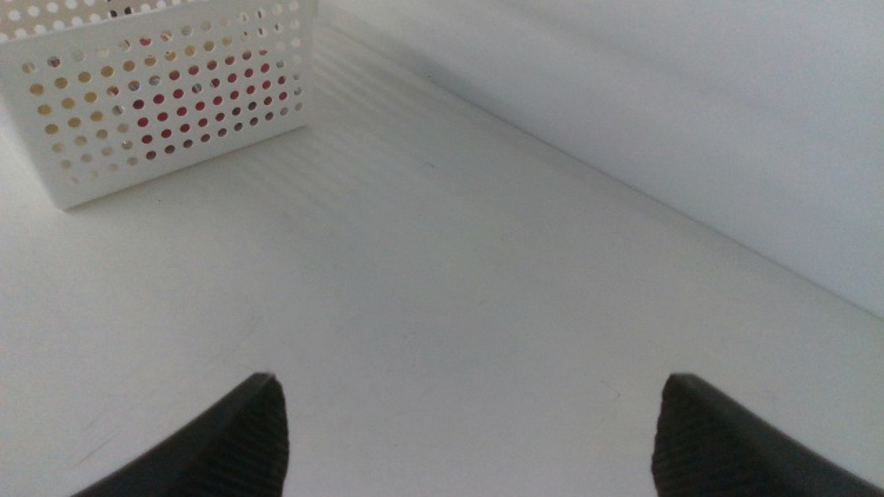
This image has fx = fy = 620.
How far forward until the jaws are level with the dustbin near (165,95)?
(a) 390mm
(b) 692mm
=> (a)
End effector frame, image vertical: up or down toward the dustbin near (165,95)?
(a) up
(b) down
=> (a)
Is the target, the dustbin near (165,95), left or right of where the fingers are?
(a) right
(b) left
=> (b)
